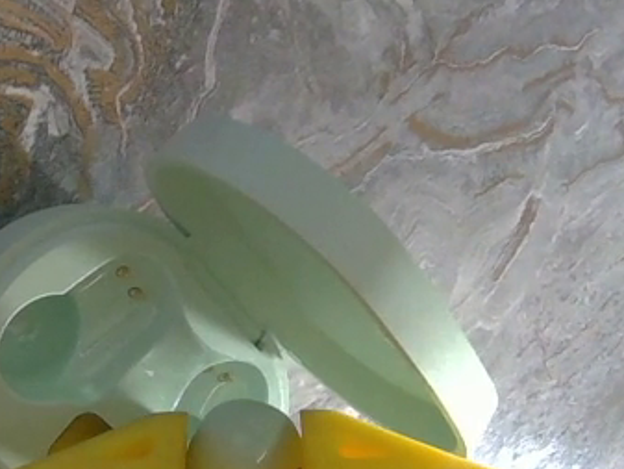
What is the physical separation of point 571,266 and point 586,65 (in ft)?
0.174

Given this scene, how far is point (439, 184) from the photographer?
162mm

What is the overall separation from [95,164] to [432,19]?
80mm

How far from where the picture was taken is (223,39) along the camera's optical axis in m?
0.120

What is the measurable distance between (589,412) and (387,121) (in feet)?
0.407

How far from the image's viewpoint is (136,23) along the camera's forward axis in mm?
109

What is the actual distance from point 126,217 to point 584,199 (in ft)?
0.457

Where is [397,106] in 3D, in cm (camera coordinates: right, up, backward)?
(1.7, 2.6, -15.0)

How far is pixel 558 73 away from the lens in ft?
0.606

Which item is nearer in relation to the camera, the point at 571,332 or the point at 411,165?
the point at 411,165

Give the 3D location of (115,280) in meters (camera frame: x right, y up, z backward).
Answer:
(-0.029, -0.007, -0.107)

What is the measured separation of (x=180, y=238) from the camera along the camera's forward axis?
0.107 meters

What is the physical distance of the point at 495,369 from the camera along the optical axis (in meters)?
0.189

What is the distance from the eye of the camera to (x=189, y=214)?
3.88 inches

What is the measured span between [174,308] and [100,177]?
0.023 m

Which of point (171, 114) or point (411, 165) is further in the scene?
point (411, 165)

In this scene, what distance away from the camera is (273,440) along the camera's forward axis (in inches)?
3.31

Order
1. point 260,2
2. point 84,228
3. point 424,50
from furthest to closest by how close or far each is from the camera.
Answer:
point 424,50 > point 260,2 > point 84,228

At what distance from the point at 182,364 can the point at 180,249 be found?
0.057 feet

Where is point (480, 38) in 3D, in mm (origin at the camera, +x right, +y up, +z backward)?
(37, 44, -163)

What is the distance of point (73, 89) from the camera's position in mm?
104

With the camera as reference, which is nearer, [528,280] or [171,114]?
[171,114]

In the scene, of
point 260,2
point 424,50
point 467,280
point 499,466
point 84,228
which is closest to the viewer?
point 84,228
